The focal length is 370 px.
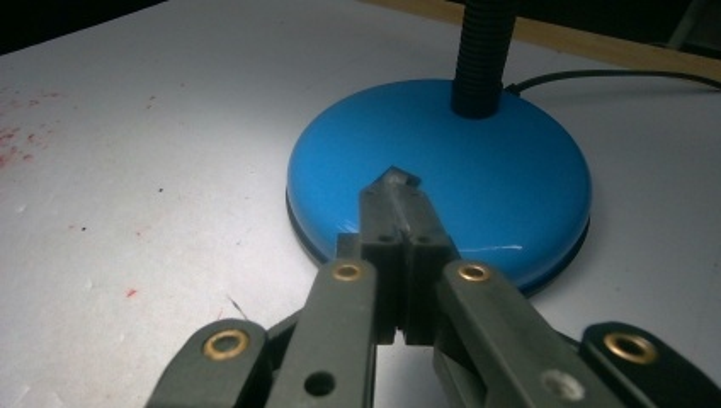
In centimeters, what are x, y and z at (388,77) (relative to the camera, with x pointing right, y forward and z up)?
(2.1, 26.9, 9.2)

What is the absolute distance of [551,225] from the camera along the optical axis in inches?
5.41

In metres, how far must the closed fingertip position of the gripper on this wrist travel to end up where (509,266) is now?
0.051

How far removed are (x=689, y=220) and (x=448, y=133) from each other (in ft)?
0.374

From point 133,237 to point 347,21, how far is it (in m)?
0.273

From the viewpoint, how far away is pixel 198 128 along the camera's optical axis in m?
0.237

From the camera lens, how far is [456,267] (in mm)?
73

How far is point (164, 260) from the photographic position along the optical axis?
0.166 m

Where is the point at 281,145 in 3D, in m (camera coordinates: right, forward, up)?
(-0.047, 0.221, 0.035)

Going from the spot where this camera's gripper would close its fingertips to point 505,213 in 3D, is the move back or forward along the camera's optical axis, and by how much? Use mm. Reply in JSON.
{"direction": "forward", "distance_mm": 28}

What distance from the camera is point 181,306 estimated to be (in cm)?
14.9

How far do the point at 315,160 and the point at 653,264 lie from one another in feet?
0.488

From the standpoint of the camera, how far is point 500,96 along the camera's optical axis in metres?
0.197

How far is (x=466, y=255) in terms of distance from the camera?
0.130 m

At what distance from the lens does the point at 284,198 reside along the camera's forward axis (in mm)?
190

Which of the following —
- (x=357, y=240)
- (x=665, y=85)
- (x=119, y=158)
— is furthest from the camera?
(x=665, y=85)

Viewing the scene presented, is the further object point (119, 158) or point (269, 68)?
point (269, 68)

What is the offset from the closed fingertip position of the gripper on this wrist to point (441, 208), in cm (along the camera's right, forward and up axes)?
(2.3, 3.1, 0.5)

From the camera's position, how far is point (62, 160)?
0.221 meters

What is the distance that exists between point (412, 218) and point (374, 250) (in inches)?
0.52

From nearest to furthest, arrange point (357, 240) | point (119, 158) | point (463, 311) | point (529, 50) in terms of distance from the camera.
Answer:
1. point (463, 311)
2. point (357, 240)
3. point (119, 158)
4. point (529, 50)

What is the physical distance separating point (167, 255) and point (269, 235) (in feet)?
0.153

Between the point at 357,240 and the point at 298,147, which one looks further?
the point at 298,147

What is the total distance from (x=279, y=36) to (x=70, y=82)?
0.560 feet

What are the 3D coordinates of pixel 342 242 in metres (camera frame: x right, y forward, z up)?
(-0.004, 0.089, -0.009)

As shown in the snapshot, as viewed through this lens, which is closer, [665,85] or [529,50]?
[665,85]

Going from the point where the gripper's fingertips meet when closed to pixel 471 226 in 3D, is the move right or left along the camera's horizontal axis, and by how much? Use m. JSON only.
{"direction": "right", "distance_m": 0.033}
